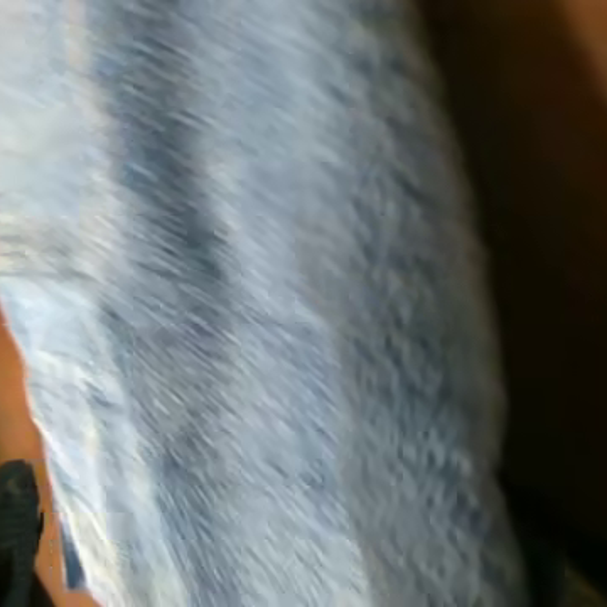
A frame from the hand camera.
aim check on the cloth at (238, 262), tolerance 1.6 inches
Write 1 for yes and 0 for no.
1
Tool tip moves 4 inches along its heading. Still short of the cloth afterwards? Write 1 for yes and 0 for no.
0
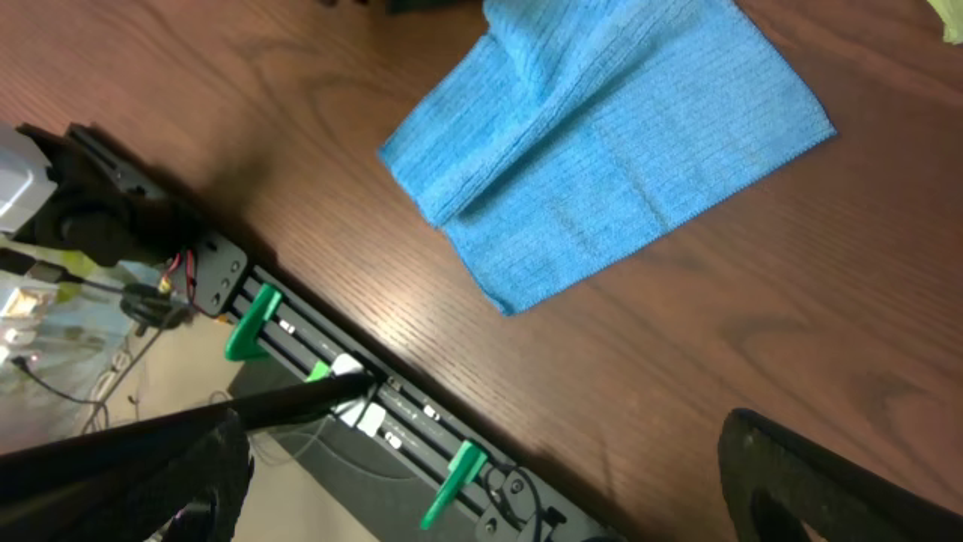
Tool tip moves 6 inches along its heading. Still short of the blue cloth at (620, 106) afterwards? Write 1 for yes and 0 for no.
1
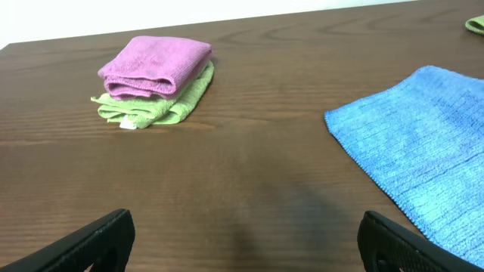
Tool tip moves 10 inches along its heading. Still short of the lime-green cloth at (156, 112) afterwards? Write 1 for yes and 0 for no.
0
